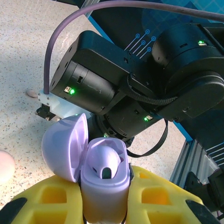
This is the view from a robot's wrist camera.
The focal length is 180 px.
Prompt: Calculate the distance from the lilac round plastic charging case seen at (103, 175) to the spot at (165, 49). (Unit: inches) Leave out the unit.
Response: 5.5

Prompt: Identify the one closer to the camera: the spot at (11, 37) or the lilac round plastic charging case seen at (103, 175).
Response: lilac round plastic charging case seen at (103, 175)

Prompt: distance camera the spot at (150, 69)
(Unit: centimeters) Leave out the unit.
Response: 20.2

